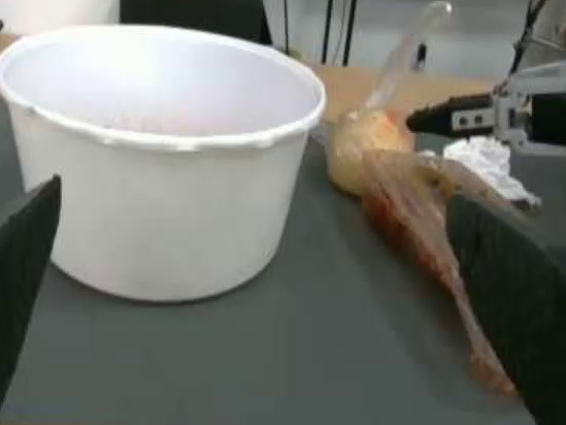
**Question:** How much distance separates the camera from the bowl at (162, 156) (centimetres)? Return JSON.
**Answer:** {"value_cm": 26.3}

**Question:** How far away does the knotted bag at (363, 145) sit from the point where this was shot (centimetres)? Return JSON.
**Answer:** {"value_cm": 46.1}

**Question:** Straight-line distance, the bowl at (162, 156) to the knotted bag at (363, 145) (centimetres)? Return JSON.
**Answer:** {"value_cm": 24.1}

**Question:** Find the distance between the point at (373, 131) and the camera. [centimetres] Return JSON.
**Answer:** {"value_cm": 46.5}

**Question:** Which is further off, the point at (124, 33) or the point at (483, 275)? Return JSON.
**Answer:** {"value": "point at (124, 33)"}

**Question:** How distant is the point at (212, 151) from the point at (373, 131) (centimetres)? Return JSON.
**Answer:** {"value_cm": 22.8}

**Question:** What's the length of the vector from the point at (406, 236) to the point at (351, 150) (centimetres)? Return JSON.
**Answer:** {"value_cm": 8.9}

